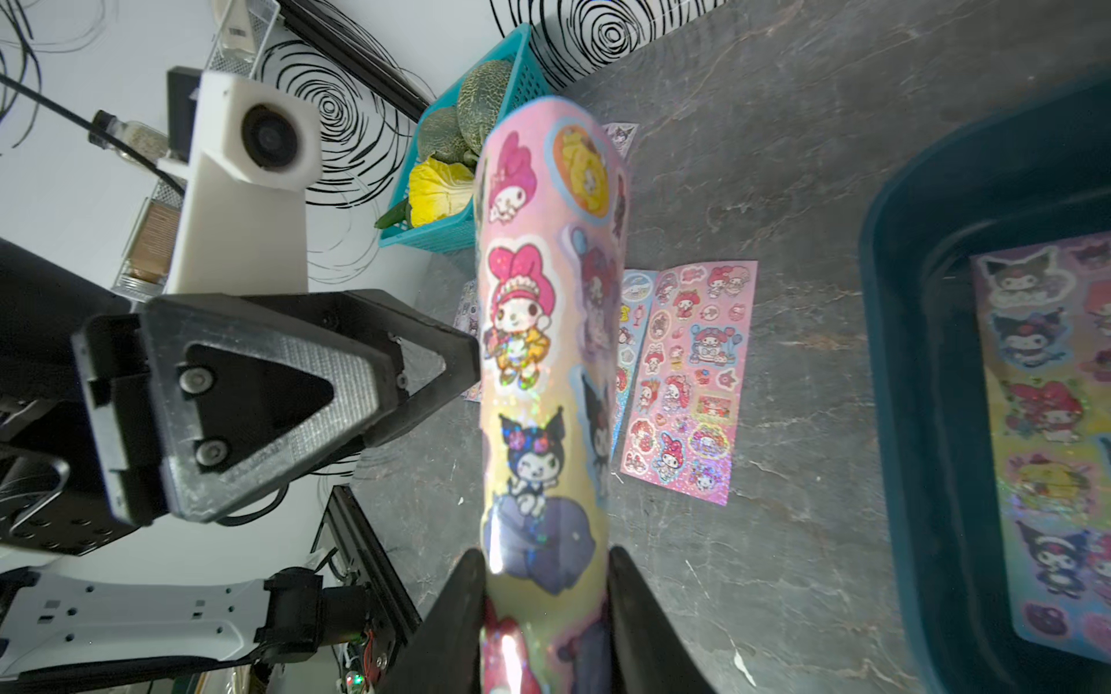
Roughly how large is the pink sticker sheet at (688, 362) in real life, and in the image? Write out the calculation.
Real span ≈ 16.9 cm
Endpoints: (672, 489), (701, 263)
Span in the image = √((701 - 672)² + (489 - 263)²) = 228 px
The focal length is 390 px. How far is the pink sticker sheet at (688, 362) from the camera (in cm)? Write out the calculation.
Depth = focal length · real span / span in the image = 390 · 16.9 / 228 = 28.9 cm
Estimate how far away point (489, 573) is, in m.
0.080
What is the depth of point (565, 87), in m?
0.617
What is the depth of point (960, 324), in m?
0.198
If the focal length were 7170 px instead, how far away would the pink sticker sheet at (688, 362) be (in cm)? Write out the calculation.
Depth = focal length · real span / span in the image = 7170 · 16.9 / 228 = 531.5 cm
